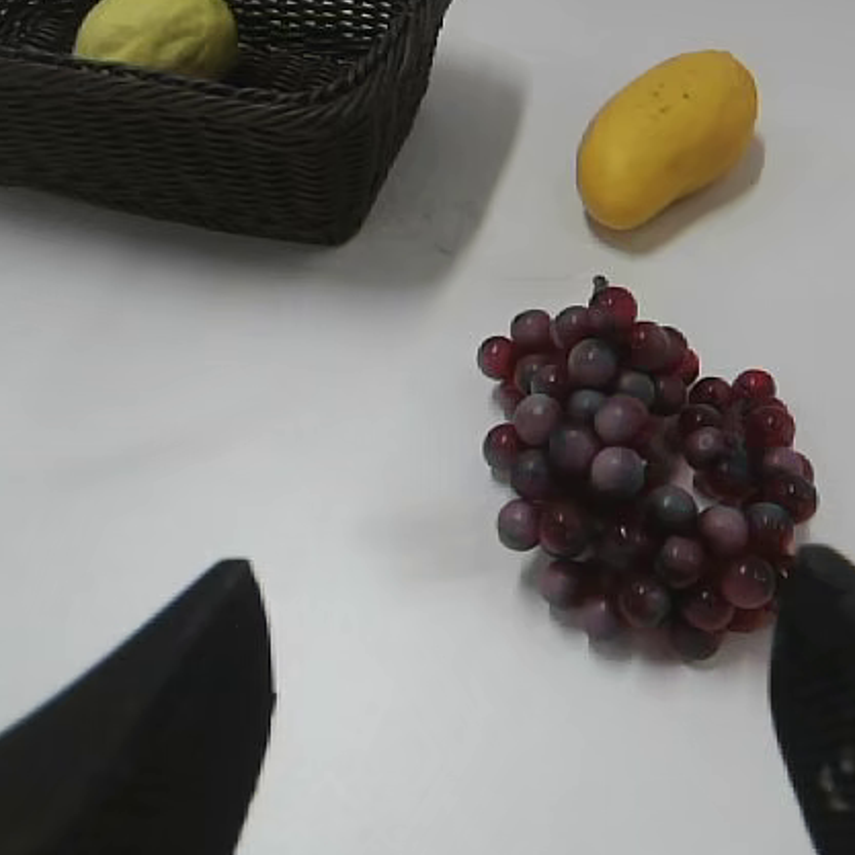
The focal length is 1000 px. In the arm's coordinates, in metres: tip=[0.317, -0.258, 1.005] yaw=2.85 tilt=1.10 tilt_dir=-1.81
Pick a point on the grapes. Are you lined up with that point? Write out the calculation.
Grapes: at (640, 470)
Spot straight below the gripper: below the image
Gap right in the image ≈ 0.026 m
Gap up in the image ≈ 0.139 m
Image right, in the arm's axes = (cos(yaw), sin(yaw)) = (cos(2.85), sin(2.85)) = (-0.958, 0.287)
Image up, in the arm's axes = (-sin(yaw), cos(yaw)) = (-0.287, -0.958)
Move = gap right * image right + gap up * image up = 0.026 * (-0.958, 0.287) + 0.139 * (-0.287, -0.958) = (-0.065, -0.126) m
Goal = tip + move = (0.317, -0.258) + (-0.065, -0.126) = (0.252, -0.384) m
Distance to move = sqrt((-0.065)^2 + (-0.126)^2) = 0.142 m
Lined up (within 0.02 m)? 0.142 >= 0.02, so no
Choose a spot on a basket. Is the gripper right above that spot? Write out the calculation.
Basket: at (187, 144)
Spot straight below the gripper: below the image
Gap right in the image ≈ -0.155 m
Gap up in the image ≈ 0.316 m
Image right, in the arm's axes = (cos(yaw), sin(yaw)) = (cos(2.85), sin(2.85)) = (-0.958, 0.287)
Image up, in the arm's axes = (-sin(yaw), cos(yaw)) = (-0.287, -0.958)
Move = gap right * image right + gap up * image up = -0.155 * (-0.958, 0.287) + 0.316 * (-0.287, -0.958) = (0.058, -0.347) m
Goal = tip + move = (0.317, -0.258) + (0.058, -0.347) = (0.375, -0.605) m
Distance to move = sqrt(0.058^2 + (-0.347)^2) = 0.352 m
Lined up (within 0.02 m)? 0.352 >= 0.02, so no
